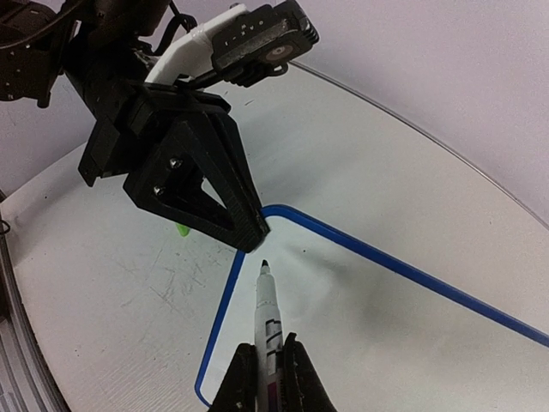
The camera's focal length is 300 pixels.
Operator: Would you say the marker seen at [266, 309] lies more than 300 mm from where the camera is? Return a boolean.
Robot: false
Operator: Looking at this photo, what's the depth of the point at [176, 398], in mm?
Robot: around 254 mm
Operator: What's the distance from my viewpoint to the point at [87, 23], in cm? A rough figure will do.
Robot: around 14 cm
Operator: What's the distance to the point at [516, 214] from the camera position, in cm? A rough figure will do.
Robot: around 40 cm
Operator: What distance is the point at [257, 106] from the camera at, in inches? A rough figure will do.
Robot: around 22 in
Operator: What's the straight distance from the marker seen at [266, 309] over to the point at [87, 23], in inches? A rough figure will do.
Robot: around 8 in
